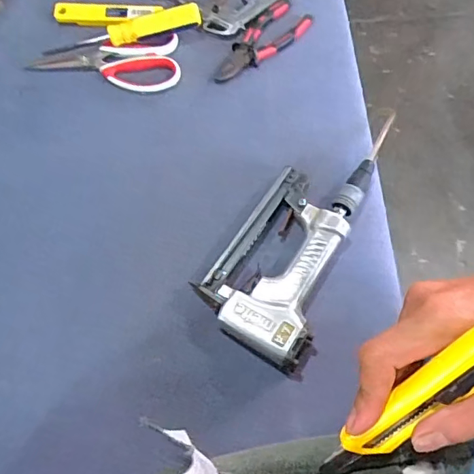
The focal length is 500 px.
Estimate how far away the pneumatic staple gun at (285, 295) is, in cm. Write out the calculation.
Edge pixels: (373, 157), (249, 350)
Physical span across the line of sight ~ 24.7 cm
Span in pixels = sqrt((373 - 249)**2 + (350 - 157)**2) = 229 px
Distance = focal length * physical span / span in pixels = 500 * 24.7 / 229 = 53.9 cm
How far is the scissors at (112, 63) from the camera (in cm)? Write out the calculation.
Edge pixels: (26, 69), (177, 62)
Physical span across the line of sight ~ 18.6 cm
Span in pixels = sqrt((177 - 26)**2 + (69 - 62)**2) = 151 px
Distance = focal length * physical span / span in pixels = 500 * 18.6 / 151 = 61.6 cm
